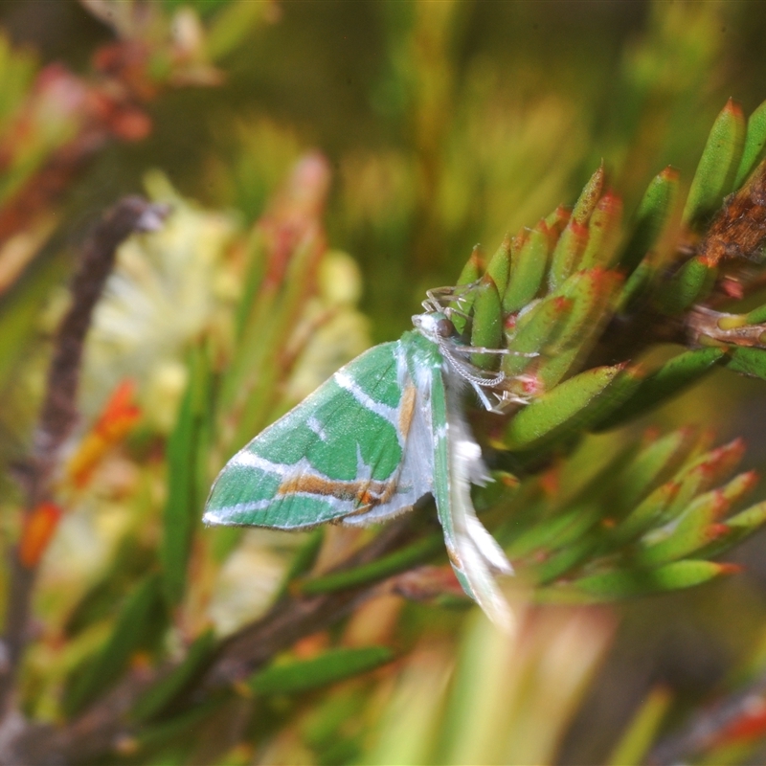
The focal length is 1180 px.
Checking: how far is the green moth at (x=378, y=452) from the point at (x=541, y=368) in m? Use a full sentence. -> In the real scene, the green moth at (x=378, y=452) and the point at (x=541, y=368) are separated by 0.013 m, point to point.
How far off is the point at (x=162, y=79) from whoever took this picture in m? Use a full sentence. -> The point at (x=162, y=79) lies at roughly 0.073 m from the camera.
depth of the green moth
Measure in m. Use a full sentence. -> The green moth is at a depth of 0.055 m.
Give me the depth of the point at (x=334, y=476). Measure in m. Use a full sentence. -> From the viewpoint of this photo, the point at (x=334, y=476) is 0.055 m away.
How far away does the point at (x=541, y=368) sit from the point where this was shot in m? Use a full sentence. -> The camera's distance to the point at (x=541, y=368) comes out to 0.045 m.
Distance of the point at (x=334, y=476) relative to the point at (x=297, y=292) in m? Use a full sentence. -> From the point at (x=297, y=292) to the point at (x=334, y=476) it is 0.011 m.
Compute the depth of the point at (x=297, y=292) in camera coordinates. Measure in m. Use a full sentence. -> The point at (x=297, y=292) is at a depth of 0.061 m.
